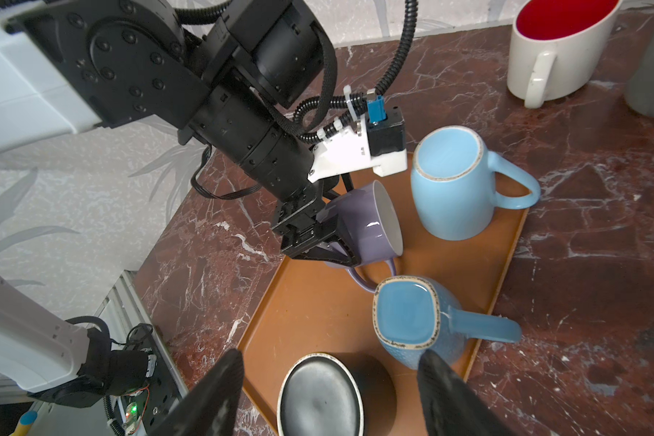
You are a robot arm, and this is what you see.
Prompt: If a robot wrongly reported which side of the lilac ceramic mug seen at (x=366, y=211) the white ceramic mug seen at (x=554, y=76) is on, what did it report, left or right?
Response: left

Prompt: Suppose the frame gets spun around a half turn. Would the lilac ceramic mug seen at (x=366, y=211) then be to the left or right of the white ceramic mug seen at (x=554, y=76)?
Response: right

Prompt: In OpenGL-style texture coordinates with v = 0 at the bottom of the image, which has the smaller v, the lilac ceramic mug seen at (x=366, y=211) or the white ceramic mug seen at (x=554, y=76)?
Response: the lilac ceramic mug

